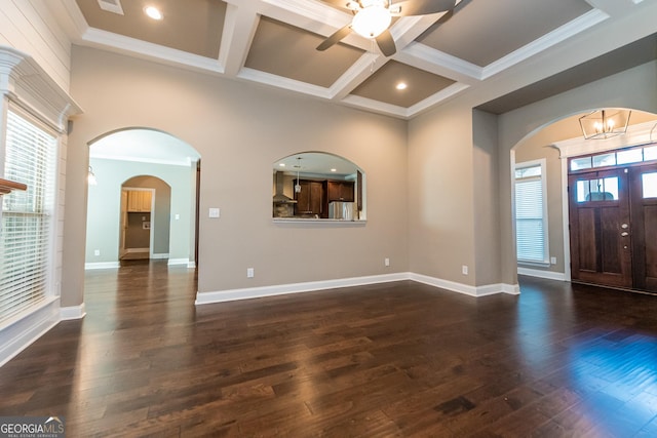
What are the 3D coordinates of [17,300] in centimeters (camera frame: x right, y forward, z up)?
(-258, 220, -67)

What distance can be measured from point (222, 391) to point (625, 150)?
635 centimetres

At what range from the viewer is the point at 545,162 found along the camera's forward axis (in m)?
5.11

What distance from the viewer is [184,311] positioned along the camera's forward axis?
10.1 ft

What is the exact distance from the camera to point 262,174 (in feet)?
12.3

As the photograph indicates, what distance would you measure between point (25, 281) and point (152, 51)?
104 inches

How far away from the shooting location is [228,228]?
3.54 meters

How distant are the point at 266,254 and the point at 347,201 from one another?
19.3 ft

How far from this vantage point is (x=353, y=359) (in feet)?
6.58

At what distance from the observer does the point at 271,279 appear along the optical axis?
3.80 m

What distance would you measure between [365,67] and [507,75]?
1.85 meters

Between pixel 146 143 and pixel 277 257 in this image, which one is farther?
pixel 146 143

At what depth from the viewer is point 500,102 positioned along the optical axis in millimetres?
3664

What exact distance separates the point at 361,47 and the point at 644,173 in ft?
15.4

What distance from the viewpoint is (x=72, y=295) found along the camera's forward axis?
2832 mm

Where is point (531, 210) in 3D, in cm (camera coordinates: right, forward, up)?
(414, 539, 17)

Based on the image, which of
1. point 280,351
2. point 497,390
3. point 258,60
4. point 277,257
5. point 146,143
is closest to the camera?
point 497,390

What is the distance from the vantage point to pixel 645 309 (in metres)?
3.23

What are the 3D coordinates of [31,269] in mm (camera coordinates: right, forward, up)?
(-2682, 2381, -454)

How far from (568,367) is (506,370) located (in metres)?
0.48

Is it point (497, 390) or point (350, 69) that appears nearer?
point (497, 390)

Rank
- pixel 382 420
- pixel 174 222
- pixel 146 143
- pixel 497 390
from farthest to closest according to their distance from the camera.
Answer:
pixel 174 222 > pixel 146 143 > pixel 497 390 > pixel 382 420
